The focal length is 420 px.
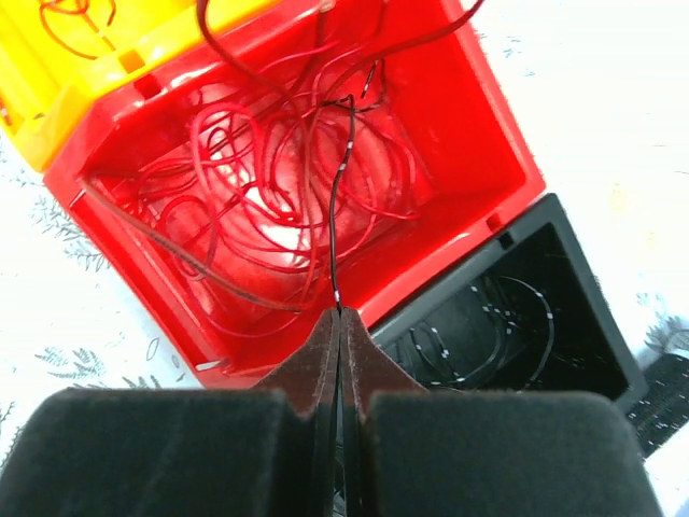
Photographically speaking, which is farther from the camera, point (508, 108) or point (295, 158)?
point (295, 158)

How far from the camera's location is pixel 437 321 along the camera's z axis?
10.37 inches

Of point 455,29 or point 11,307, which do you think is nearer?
point 455,29

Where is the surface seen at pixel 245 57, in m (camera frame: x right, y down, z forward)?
(-0.035, -0.073, 0.149)

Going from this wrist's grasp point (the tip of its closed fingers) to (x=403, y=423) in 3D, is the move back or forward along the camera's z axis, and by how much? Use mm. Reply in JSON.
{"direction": "back", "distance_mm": 117}

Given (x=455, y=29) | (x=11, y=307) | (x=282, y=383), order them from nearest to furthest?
(x=282, y=383) → (x=455, y=29) → (x=11, y=307)

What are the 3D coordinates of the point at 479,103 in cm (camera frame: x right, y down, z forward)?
(5.8, -6.9, 18.2)

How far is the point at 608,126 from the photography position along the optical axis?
0.957ft

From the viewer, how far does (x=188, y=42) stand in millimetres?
142

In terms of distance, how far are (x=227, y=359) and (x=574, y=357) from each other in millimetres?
190

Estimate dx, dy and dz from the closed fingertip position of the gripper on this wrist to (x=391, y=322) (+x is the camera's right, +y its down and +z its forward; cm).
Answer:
(2.0, 0.5, 2.2)

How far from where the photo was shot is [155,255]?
6.90 inches

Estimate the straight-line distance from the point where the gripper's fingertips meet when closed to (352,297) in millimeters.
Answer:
29

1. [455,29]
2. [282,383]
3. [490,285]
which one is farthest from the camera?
[490,285]

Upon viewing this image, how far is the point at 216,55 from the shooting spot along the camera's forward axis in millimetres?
145

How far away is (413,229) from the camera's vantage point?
8.56 inches

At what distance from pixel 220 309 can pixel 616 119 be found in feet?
0.963

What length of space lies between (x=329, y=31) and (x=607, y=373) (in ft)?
0.706

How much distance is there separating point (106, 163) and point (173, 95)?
1.72 inches

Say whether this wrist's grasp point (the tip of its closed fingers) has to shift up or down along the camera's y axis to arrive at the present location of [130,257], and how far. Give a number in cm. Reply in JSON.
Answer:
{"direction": "up", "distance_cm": 2.1}

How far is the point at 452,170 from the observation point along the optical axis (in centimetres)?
22.2

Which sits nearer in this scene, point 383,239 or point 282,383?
point 282,383

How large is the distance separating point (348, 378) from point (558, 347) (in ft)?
0.678

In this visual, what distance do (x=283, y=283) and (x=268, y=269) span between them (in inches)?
0.45

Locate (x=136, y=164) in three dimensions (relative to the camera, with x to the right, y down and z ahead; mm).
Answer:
(-93, -44, 187)

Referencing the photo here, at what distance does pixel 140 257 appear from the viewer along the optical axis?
0.574 feet

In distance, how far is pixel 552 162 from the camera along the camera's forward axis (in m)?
0.281
